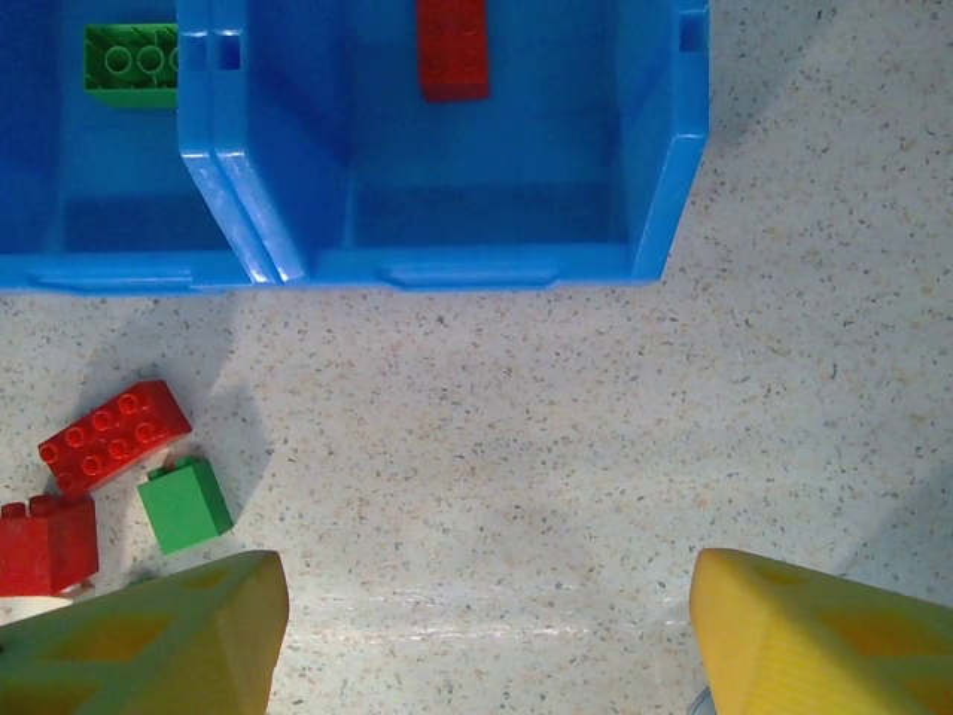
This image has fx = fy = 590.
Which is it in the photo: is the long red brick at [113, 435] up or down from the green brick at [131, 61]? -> down
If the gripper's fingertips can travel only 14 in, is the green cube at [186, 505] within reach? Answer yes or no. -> Yes
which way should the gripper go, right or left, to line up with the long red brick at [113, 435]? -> left
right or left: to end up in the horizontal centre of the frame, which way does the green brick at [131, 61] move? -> right
